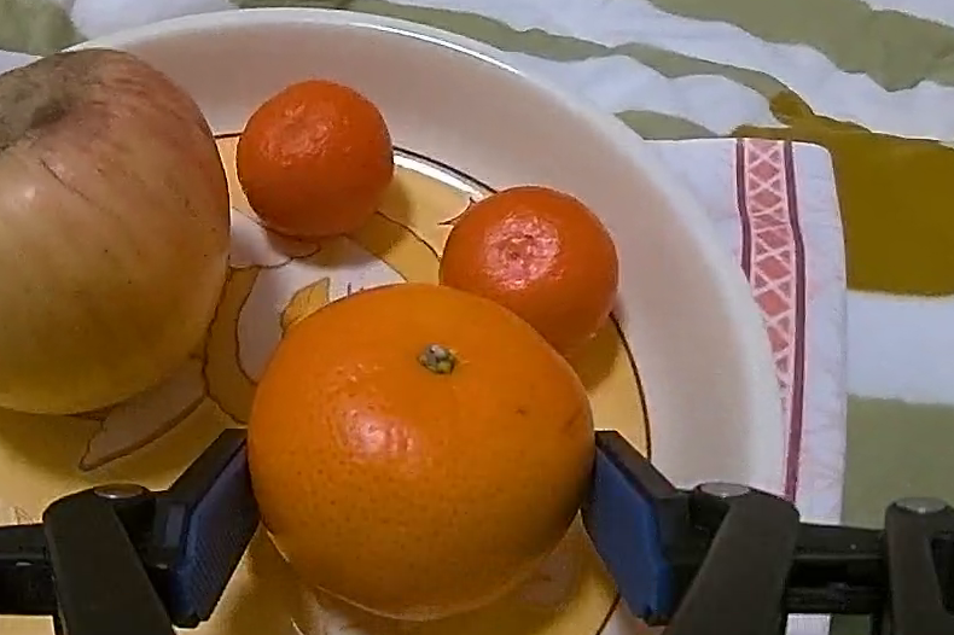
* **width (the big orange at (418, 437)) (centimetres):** 4.9
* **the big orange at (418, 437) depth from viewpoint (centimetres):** 11.7
